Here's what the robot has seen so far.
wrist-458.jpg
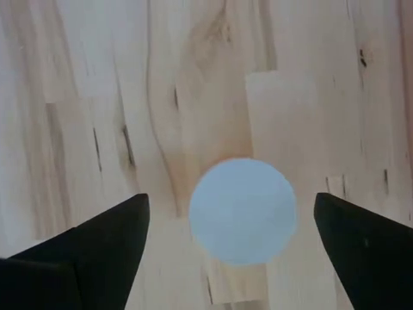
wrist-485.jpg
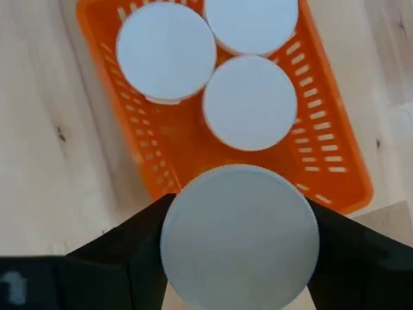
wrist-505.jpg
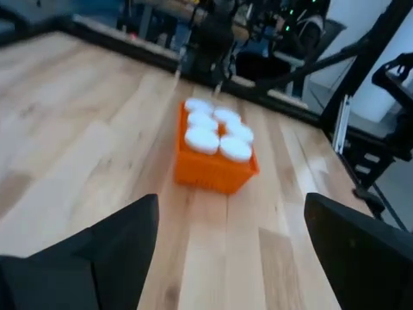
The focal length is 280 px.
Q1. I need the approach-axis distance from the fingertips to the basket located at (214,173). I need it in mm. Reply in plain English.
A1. Estimated 233 mm.

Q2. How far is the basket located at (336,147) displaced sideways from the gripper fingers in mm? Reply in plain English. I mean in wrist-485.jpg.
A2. My estimate is 64 mm right.

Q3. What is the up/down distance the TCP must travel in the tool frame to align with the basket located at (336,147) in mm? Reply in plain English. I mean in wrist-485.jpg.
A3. 6 mm up in the tool frame.

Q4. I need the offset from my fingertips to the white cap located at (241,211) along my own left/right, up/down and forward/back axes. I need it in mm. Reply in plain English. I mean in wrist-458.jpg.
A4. Move 3 mm right, 4 mm down and 4 mm forward.

